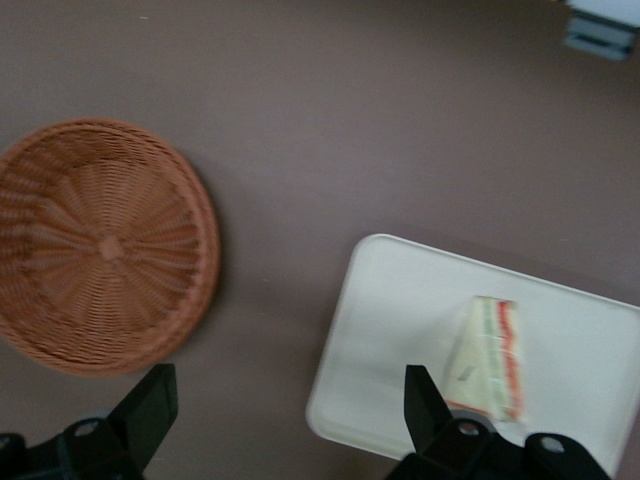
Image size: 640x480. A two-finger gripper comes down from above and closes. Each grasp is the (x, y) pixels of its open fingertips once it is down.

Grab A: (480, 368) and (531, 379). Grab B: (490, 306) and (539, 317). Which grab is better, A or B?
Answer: A

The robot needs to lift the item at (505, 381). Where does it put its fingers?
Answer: [[481, 421], [525, 360]]

